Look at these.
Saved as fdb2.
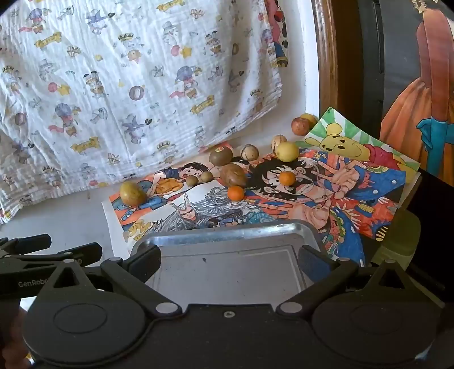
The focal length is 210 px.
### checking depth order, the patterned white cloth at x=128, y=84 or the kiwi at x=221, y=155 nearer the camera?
the patterned white cloth

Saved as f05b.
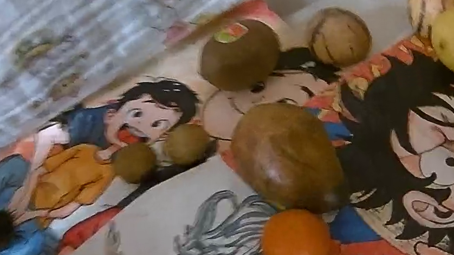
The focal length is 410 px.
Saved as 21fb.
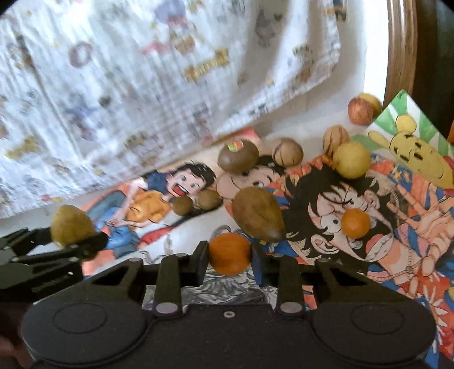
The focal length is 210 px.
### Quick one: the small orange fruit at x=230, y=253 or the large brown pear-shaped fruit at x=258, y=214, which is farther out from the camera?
the large brown pear-shaped fruit

